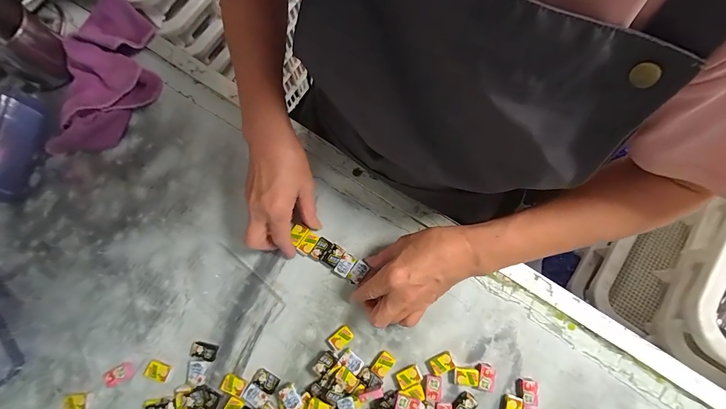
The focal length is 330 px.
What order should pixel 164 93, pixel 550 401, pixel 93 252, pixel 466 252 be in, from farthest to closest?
1. pixel 164 93
2. pixel 93 252
3. pixel 550 401
4. pixel 466 252

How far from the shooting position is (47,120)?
17.60 inches

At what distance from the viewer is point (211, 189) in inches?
16.80

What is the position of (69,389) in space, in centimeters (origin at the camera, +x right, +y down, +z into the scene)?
(-33.3, 21.1, 37.5)

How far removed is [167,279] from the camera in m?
0.402

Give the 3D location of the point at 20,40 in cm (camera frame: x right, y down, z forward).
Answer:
(-40.5, -19.4, 39.5)

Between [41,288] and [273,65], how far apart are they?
39.4 cm

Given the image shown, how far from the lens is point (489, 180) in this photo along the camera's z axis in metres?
0.276

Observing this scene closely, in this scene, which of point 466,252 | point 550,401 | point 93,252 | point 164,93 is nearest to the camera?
point 466,252

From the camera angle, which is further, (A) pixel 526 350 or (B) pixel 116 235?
(B) pixel 116 235

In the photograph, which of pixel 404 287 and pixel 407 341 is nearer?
pixel 404 287

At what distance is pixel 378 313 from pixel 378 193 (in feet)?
0.489

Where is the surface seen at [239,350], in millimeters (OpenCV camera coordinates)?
(-143, 169, 380)

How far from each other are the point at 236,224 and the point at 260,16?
23.7 cm

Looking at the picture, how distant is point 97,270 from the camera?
1.338 ft

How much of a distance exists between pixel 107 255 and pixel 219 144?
19.3 cm

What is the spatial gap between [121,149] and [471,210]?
0.470 m

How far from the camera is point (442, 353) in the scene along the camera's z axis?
369mm

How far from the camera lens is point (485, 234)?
0.311 metres

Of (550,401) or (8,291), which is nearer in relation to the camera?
(550,401)

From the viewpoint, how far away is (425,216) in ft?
1.323

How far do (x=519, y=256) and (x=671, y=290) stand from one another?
0.301m

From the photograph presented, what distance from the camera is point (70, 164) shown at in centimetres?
43.7
